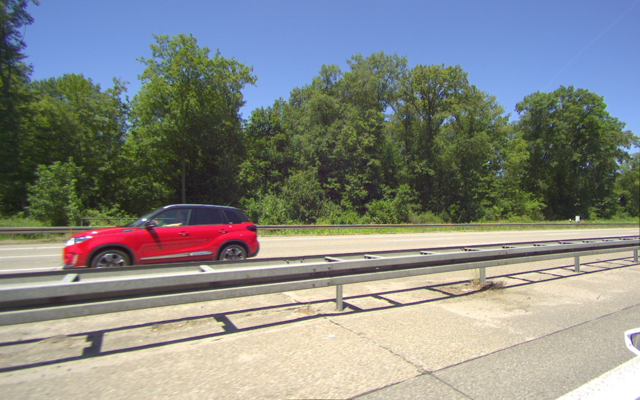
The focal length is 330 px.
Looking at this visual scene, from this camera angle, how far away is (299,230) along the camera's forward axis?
29.3 ft

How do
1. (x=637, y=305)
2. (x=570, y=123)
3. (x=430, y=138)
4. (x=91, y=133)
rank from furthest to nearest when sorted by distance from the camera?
(x=570, y=123), (x=430, y=138), (x=91, y=133), (x=637, y=305)

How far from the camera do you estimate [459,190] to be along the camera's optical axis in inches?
2183

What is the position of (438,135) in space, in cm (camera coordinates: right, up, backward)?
(2316, 1283, -6550)

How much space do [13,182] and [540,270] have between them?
41759 millimetres

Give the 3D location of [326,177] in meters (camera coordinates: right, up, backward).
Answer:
(0.60, 3.56, -48.62)

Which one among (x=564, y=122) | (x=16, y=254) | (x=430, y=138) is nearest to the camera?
(x=16, y=254)

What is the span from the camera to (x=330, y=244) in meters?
9.49

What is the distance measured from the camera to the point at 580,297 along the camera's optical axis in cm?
580

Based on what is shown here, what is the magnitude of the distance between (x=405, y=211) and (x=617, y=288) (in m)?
45.8

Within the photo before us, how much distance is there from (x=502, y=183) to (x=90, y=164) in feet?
222

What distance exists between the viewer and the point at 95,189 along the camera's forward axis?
36268 mm

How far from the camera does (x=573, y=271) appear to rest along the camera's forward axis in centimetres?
830

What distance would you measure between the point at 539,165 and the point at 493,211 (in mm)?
19722

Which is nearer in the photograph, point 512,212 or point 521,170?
point 512,212

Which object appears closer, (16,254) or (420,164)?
(16,254)

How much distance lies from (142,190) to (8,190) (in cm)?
1235

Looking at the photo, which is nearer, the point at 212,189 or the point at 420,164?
the point at 212,189

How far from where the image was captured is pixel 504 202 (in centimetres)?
6215

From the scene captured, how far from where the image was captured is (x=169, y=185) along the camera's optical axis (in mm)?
44641

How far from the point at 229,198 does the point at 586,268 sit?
4152 cm

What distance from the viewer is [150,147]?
38.7m

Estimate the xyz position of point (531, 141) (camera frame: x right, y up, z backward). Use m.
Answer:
(43.42, 12.09, -68.20)
